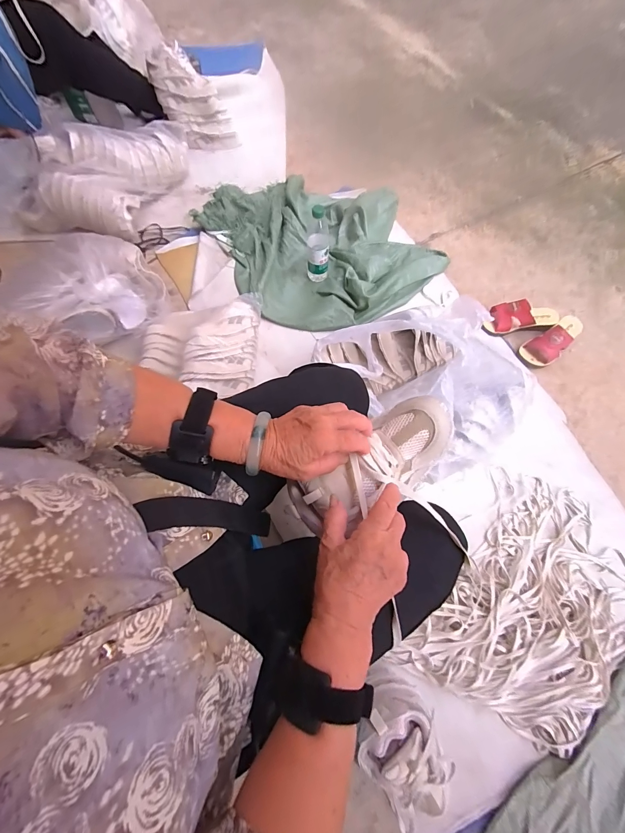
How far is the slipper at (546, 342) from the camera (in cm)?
93.1
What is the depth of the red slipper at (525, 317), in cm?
97.0
